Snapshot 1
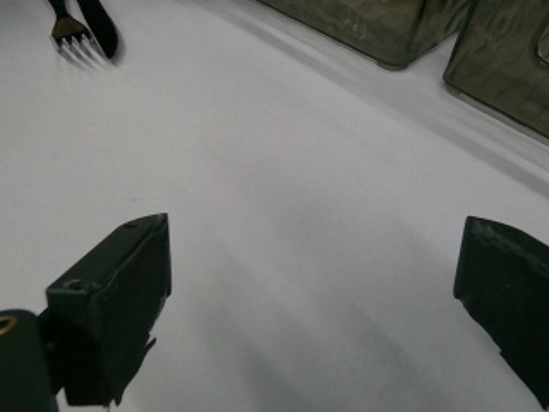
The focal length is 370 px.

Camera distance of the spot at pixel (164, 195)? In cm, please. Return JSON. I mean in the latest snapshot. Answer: {"estimate_cm": 16.2}
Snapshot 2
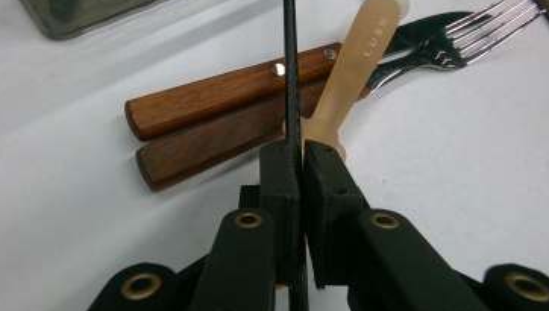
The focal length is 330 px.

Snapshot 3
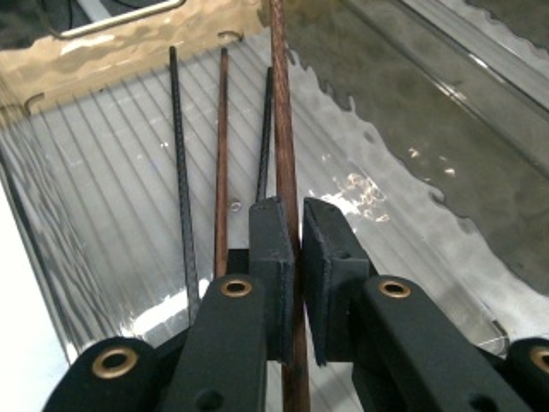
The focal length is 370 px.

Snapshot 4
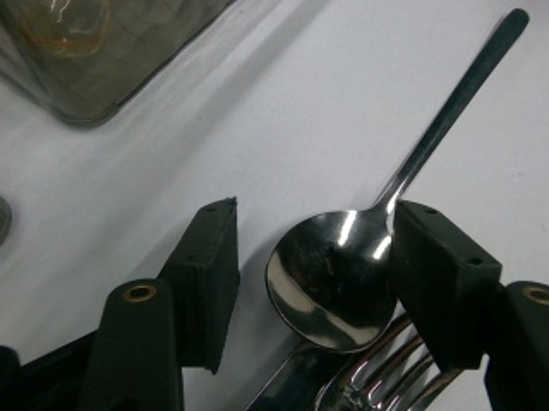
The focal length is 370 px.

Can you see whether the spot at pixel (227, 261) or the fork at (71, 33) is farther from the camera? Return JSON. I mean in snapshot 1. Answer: {"estimate": "fork at (71, 33)"}
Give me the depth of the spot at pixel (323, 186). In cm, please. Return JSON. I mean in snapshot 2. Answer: {"estimate_cm": 7.9}
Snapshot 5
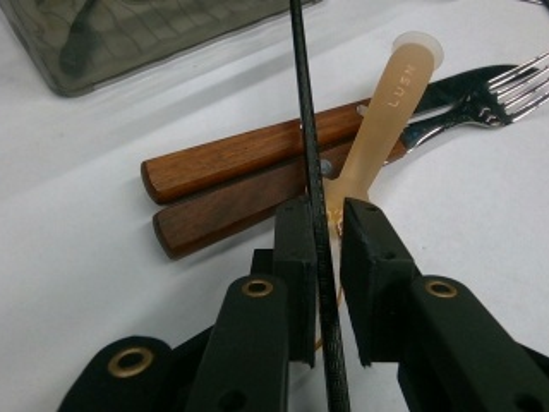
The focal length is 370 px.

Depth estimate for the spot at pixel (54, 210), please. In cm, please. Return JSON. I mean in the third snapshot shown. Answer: {"estimate_cm": 15.4}
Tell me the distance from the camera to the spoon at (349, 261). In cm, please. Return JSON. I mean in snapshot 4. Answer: {"estimate_cm": 9.3}
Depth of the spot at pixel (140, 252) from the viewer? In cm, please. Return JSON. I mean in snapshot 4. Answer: {"estimate_cm": 10.8}
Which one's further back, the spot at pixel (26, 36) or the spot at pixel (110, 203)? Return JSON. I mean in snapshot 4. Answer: {"estimate": "spot at pixel (110, 203)"}
